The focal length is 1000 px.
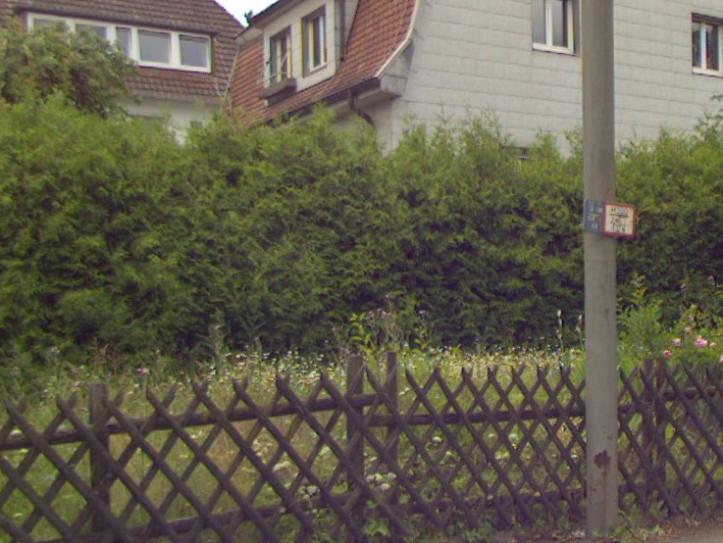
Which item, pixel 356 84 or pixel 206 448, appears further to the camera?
pixel 356 84

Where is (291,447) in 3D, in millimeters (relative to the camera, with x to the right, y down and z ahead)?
(-438, 1082, 6461)

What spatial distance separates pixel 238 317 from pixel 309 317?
2.35ft

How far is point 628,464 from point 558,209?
4.80 meters

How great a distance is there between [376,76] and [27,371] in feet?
31.4

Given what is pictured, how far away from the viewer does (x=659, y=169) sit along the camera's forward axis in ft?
41.0

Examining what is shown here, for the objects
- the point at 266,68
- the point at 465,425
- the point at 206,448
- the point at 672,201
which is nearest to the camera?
the point at 206,448

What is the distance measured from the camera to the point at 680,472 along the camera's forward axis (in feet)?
22.5

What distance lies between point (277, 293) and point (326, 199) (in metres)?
1.26

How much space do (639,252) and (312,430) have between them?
700cm

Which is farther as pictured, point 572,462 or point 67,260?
point 67,260

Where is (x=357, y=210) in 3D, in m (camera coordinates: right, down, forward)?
(-0.02, -0.61, 10.64)

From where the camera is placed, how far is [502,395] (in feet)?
23.4

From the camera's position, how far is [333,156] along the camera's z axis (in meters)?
10.6

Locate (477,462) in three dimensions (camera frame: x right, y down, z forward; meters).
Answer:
(0.77, 1.22, 6.59)

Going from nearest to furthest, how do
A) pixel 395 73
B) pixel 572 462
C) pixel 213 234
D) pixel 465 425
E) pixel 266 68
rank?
pixel 572 462 < pixel 465 425 < pixel 213 234 < pixel 395 73 < pixel 266 68

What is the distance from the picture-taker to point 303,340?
9.95 meters

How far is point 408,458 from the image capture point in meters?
6.31

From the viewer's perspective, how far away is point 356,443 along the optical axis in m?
6.73

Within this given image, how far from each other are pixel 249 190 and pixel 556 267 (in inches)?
138

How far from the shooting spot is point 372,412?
5904mm

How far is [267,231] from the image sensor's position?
398 inches

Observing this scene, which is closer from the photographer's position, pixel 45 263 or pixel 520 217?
pixel 45 263
